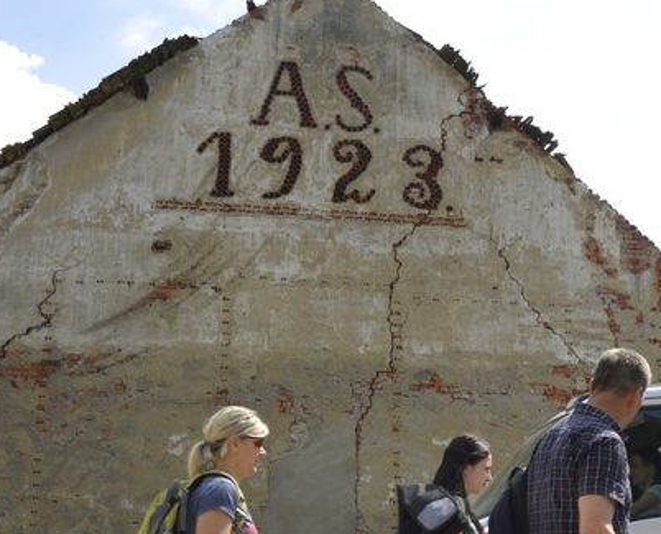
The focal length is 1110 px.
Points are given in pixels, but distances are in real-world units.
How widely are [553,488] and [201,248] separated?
342 inches

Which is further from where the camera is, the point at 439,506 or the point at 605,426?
the point at 439,506

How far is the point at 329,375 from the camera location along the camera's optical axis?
12174 mm

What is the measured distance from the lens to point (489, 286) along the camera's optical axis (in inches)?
503

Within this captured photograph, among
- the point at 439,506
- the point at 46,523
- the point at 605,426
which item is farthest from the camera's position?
the point at 46,523

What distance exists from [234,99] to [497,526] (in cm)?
917

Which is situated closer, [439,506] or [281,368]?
[439,506]

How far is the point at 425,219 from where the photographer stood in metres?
12.9

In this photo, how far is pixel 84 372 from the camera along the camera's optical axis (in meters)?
11.8

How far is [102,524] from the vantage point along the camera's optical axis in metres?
11.5

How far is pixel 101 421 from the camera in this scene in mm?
11717

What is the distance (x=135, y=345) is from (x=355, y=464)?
2.71 m

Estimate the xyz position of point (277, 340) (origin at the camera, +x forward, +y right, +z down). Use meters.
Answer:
(12.21, -0.59, 0.82)

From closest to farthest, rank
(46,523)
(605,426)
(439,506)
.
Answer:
(605,426)
(439,506)
(46,523)

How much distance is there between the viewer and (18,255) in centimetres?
1211

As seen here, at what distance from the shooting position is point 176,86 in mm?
12914

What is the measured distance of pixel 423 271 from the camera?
12.7m

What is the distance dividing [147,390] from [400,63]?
16.2ft

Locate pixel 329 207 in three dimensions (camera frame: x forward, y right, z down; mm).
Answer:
(12786, -10, -677)

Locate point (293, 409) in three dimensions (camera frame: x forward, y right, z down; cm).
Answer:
(1199, -40, 155)

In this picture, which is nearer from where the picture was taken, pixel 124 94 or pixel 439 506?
pixel 439 506

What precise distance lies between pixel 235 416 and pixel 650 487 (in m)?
2.71

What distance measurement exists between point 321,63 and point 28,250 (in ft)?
13.3
